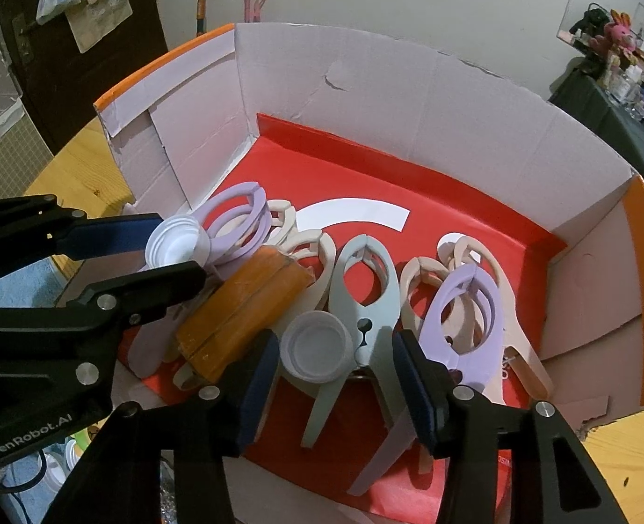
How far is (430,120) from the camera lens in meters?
0.149

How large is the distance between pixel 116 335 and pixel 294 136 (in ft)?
0.607

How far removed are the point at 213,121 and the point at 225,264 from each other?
4.41 inches

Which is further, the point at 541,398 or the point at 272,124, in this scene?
the point at 272,124

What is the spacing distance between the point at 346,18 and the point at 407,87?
969 millimetres

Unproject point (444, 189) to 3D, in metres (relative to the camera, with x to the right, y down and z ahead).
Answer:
(0.084, -0.050, 0.182)

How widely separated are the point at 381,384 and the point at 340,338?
0.029 m

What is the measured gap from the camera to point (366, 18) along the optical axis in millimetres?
718

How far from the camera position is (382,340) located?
13.1 cm

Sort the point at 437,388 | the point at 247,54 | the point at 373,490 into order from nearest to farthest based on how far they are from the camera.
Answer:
the point at 437,388
the point at 373,490
the point at 247,54

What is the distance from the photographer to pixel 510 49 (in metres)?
0.579

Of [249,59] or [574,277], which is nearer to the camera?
[574,277]

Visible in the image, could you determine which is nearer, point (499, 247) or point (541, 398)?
point (541, 398)

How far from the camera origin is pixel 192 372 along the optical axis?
0.389 ft

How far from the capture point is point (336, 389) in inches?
4.73

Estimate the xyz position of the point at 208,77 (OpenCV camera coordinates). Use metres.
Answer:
(-0.075, -0.119, 0.150)

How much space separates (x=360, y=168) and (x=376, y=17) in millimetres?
921

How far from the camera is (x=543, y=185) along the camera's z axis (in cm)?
13.5

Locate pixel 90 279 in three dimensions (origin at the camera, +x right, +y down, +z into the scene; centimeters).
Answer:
(-13.6, 1.0, 12.9)

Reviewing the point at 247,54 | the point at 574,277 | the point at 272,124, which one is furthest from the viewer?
the point at 272,124

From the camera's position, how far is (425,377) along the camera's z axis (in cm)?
8.0

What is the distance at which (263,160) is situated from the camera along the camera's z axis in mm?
214

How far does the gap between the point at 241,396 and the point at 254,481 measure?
79 mm
